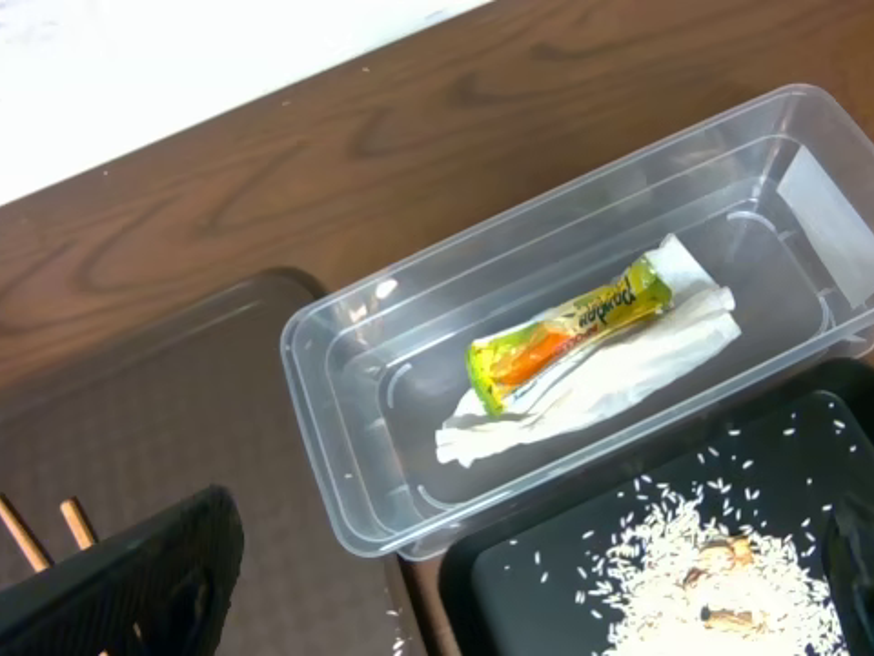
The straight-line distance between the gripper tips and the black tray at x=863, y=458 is 0.321 m.
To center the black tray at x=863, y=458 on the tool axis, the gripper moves 0.197 m right and 0.142 m down.
